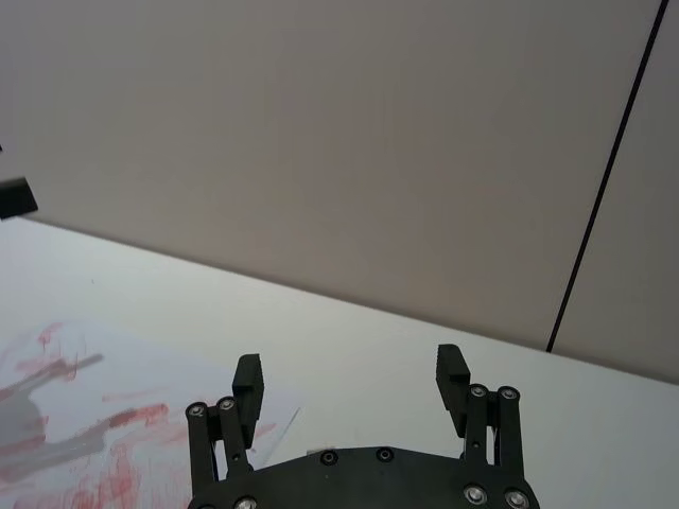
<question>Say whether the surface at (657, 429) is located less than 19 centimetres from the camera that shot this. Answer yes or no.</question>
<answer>No</answer>
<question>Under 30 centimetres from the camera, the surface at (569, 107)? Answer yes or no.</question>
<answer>No</answer>
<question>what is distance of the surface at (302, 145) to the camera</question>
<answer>44.3 centimetres</answer>
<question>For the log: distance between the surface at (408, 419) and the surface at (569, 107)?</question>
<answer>29.9 centimetres</answer>
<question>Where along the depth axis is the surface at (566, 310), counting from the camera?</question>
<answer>42.2 centimetres</answer>
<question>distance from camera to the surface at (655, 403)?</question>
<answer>35.8 centimetres</answer>
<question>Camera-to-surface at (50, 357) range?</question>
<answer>37.3 centimetres</answer>
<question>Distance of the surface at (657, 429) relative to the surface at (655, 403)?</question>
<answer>3.0 centimetres</answer>
